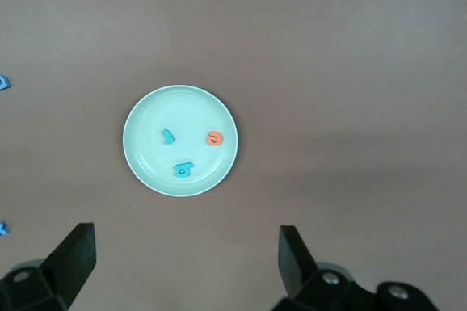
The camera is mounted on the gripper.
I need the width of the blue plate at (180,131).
0.198 m
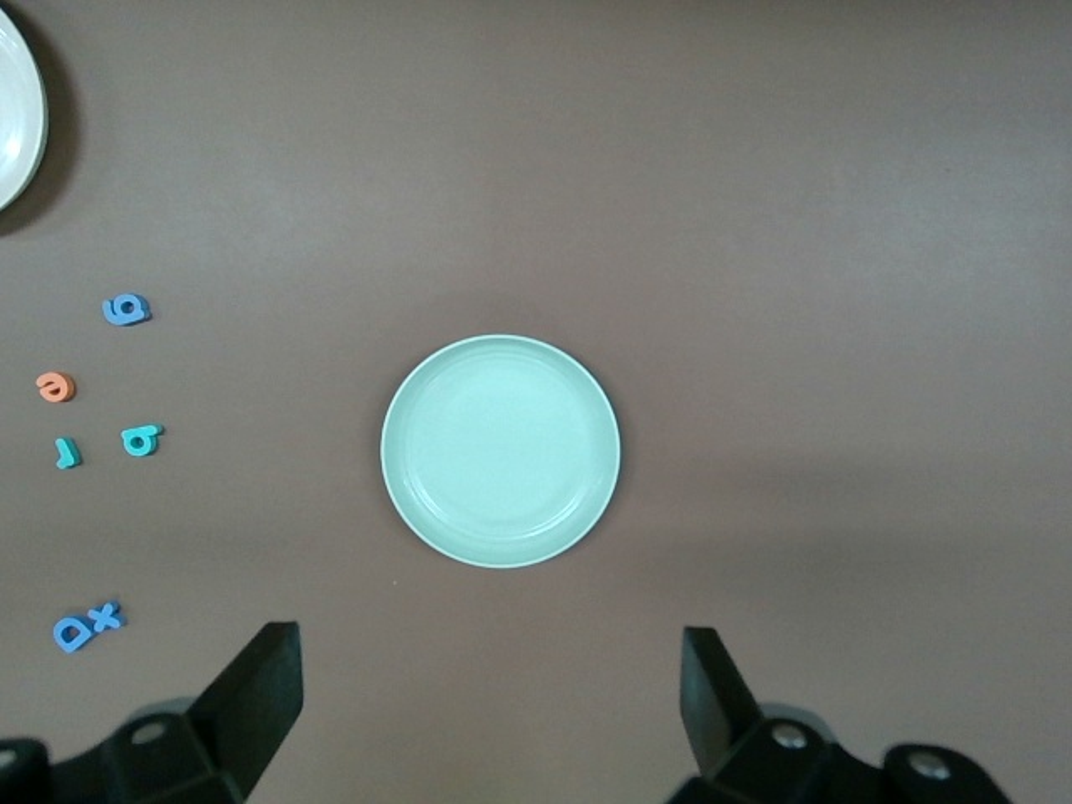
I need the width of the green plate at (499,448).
0.199 m
